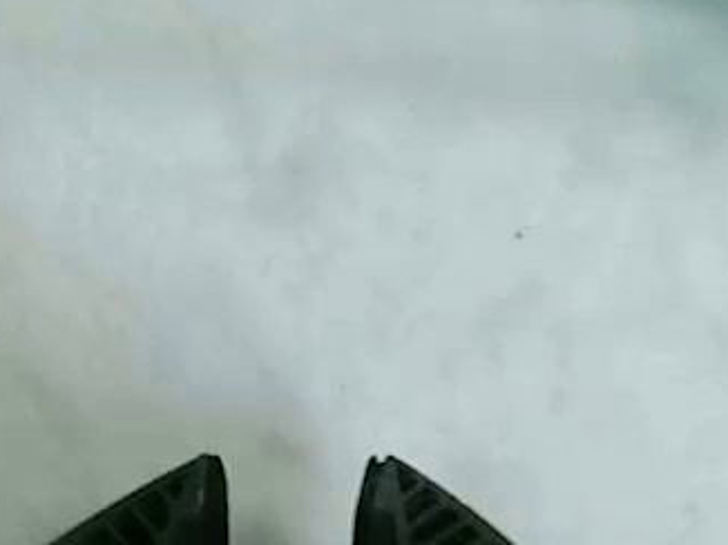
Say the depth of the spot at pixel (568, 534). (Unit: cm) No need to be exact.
17

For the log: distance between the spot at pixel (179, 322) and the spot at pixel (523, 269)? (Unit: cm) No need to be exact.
6

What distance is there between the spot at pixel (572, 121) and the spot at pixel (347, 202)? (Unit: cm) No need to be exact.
5

